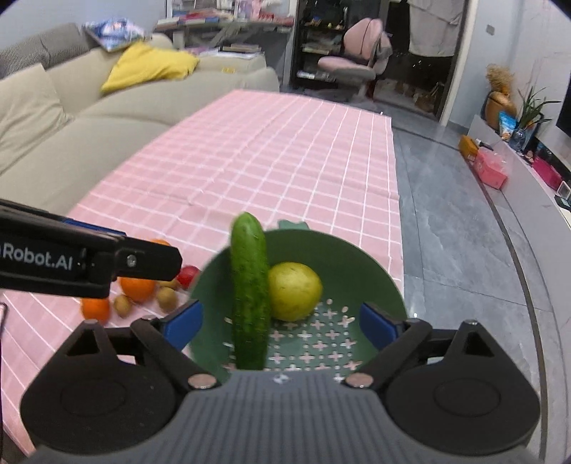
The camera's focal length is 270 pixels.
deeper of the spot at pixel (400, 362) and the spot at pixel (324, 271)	spot at pixel (324, 271)
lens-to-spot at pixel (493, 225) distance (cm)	113.3
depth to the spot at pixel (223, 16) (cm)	119.8
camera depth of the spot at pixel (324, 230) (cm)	40.1
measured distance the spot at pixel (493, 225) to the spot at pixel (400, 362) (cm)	156.5
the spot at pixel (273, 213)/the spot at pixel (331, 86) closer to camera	spot at pixel (273, 213)
